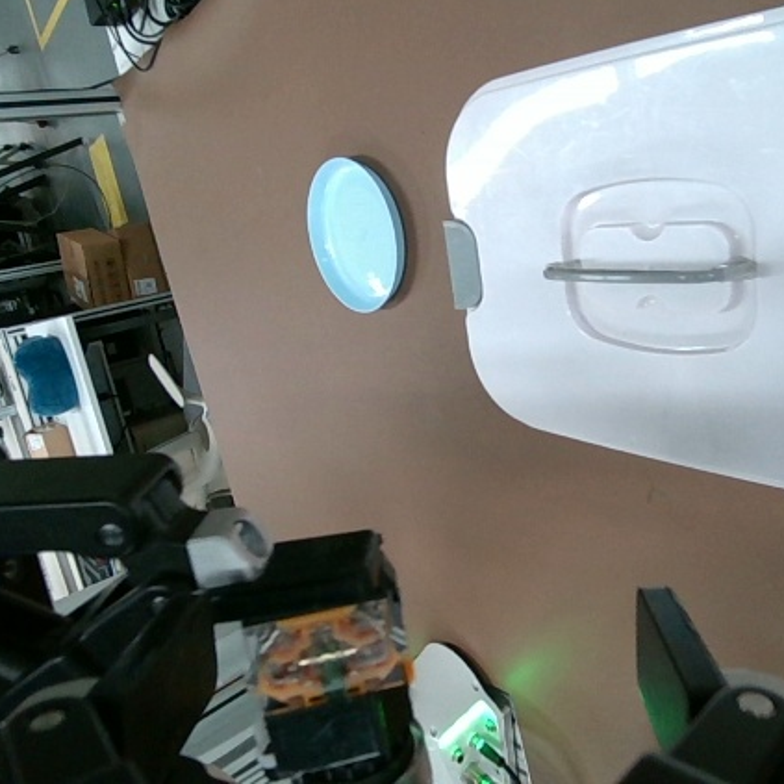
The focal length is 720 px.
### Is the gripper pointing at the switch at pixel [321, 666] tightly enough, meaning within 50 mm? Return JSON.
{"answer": true}

